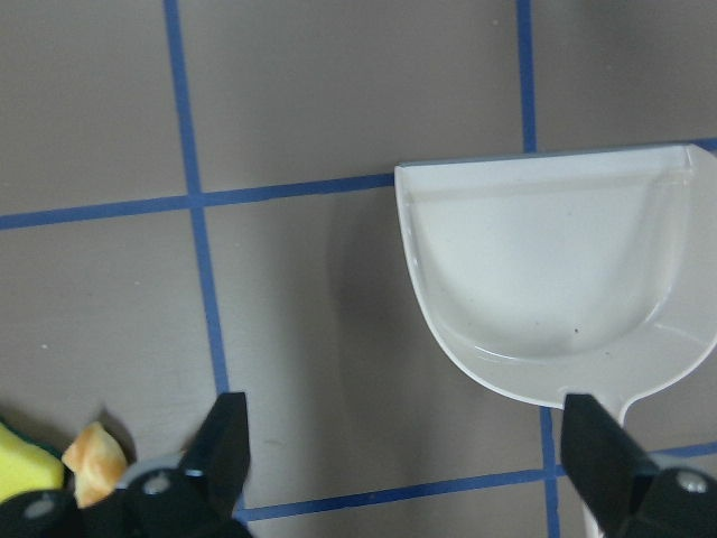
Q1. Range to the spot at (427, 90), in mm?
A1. Roughly 331 mm.

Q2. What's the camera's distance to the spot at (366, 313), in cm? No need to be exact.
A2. Looks like 34 cm.

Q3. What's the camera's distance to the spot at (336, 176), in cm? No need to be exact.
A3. It's 33 cm away.

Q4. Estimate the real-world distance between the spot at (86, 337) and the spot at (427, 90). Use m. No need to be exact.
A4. roughly 0.27 m

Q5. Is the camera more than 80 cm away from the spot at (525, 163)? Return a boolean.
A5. False

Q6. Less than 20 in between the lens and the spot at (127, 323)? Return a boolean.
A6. True

